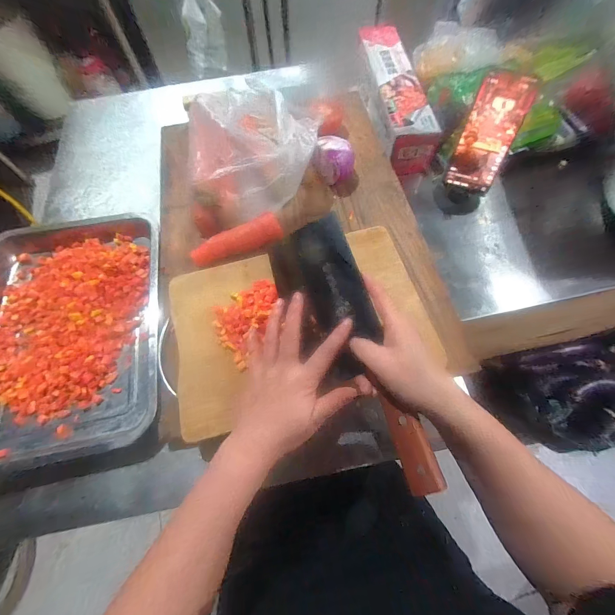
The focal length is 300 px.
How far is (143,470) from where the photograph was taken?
0.35m

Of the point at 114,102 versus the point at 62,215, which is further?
the point at 114,102

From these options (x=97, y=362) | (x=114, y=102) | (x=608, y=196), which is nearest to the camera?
(x=97, y=362)

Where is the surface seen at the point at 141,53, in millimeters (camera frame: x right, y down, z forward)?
(-716, -1094, 1272)

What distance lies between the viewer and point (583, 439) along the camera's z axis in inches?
34.22

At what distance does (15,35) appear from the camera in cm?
116.9

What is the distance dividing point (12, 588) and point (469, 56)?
1729 millimetres

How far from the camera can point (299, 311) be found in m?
0.30

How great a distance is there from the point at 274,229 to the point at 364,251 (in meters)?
0.13

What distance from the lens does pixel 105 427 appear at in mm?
357

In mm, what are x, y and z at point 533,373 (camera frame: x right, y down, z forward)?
(698, 203, 914)

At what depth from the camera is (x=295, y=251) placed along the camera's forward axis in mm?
344

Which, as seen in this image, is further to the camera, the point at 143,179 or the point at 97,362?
the point at 143,179

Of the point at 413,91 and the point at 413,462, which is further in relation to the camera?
the point at 413,91

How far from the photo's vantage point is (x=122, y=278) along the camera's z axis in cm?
42.9

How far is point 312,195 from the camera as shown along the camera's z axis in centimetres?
46.9

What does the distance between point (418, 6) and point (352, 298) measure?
186.9 cm

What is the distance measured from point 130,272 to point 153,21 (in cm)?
138.8

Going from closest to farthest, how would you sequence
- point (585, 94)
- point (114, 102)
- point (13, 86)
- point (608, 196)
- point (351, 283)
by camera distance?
point (351, 283) < point (608, 196) < point (585, 94) < point (114, 102) < point (13, 86)

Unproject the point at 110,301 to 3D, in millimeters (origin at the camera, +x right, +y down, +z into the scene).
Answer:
(-279, -8, 418)

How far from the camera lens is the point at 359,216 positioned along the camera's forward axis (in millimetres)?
452

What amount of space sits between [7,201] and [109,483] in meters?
1.49

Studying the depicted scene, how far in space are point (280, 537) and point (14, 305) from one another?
476 mm
